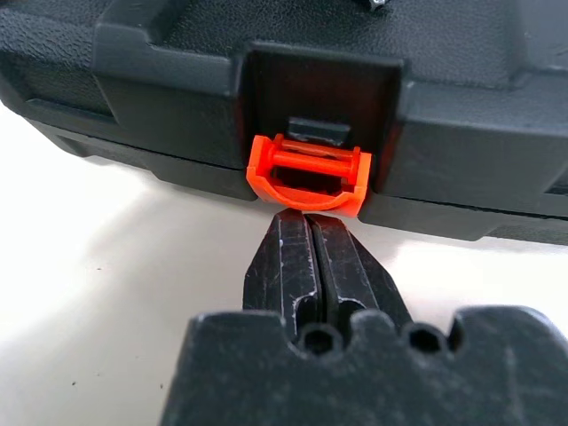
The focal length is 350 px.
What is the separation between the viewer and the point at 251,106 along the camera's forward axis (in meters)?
0.08

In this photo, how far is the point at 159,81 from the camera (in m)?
0.07

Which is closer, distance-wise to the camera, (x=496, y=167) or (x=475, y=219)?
(x=496, y=167)

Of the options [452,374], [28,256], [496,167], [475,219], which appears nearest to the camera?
[452,374]

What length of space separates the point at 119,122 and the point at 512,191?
9.2 centimetres

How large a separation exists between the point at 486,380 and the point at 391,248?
68mm

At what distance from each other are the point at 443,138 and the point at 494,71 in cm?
1.5

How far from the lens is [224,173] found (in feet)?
0.31

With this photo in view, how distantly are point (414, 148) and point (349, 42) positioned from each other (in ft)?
0.08

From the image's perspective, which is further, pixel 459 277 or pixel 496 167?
pixel 459 277

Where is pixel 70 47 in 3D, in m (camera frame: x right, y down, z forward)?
(-0.047, -0.037, 0.078)

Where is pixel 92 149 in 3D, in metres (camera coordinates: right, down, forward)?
(-0.068, -0.022, 0.125)

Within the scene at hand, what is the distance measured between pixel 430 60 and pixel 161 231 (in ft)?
0.32

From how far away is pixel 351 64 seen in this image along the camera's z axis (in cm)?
6.8

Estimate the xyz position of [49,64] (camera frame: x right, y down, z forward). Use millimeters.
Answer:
(-54, -34, 80)

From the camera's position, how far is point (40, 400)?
101 millimetres

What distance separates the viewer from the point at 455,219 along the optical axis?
92mm

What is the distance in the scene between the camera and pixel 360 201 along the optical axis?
0.08 meters

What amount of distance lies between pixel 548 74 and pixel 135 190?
0.415 ft

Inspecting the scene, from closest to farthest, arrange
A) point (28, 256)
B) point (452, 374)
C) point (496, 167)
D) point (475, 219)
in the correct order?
1. point (452, 374)
2. point (496, 167)
3. point (475, 219)
4. point (28, 256)

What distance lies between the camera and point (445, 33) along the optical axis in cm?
7.0

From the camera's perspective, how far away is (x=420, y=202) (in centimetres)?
8.5
